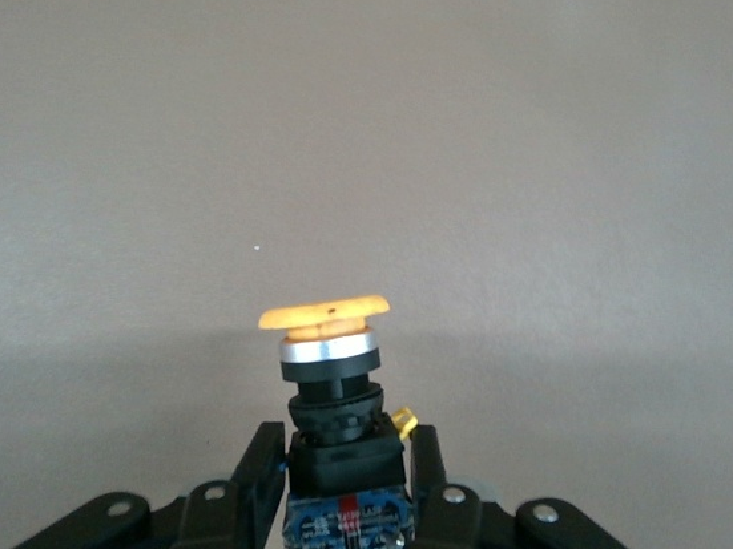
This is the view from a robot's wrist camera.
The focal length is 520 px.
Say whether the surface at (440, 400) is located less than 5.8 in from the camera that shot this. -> no
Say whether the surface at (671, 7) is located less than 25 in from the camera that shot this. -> yes
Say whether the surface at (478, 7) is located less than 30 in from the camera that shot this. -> yes
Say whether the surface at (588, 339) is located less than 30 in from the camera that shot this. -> yes
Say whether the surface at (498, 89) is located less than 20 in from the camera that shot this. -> yes
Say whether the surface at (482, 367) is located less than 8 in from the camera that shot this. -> no
